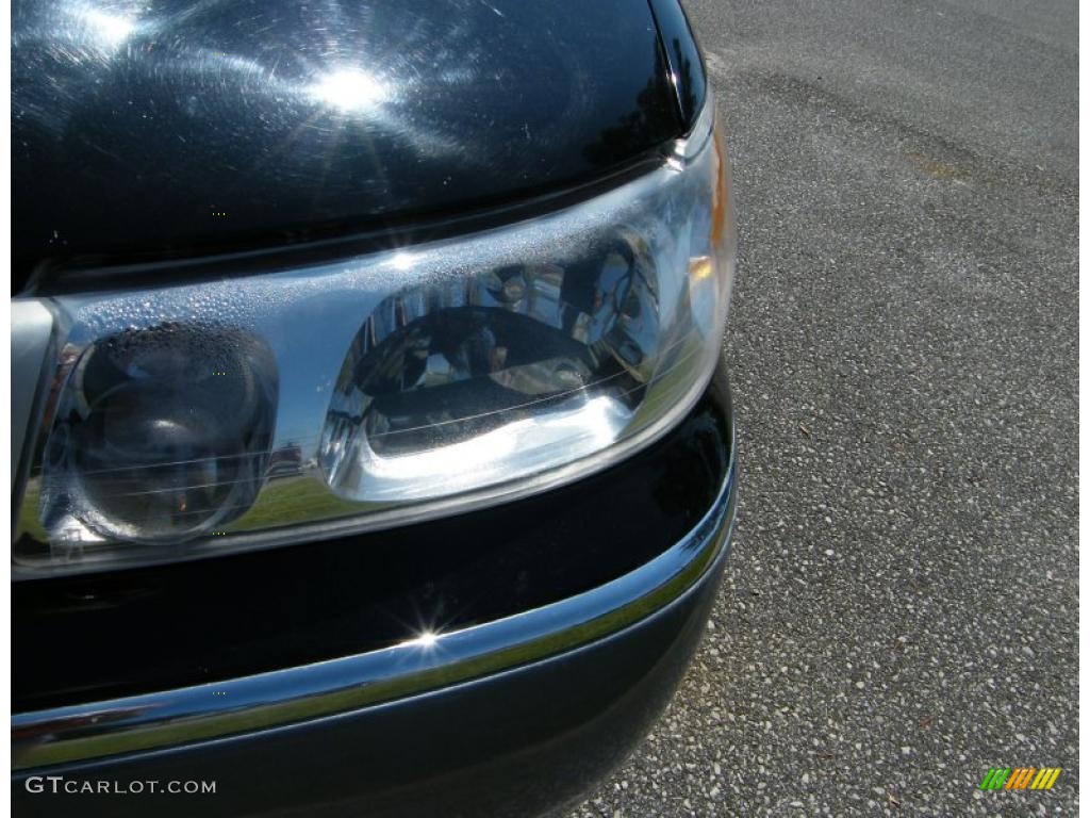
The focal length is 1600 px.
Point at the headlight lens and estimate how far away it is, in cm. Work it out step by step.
Pixel: (384, 378)
Endpoints: (31, 483), (728, 275)
Apparent size = √((728 − 31)² + (483 − 275)²) = 727 px
Actual size ≈ 48.6 cm
Depth = focal length × actual size / apparent size = 1600 × 48.6 / 727 = 107.0 cm
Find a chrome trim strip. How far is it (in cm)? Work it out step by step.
Pixel: (377, 665)
Endpoints: (12, 763), (721, 550)
Apparent size = √((721 − 12)² + (763 − 550)²) = 740 px
Actual size ≈ 48.8 cm
Depth = focal length × actual size / apparent size = 1600 × 48.8 / 740 = 105.5 cm
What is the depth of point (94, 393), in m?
1.019
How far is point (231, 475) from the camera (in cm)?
104.7
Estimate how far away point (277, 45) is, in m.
1.082
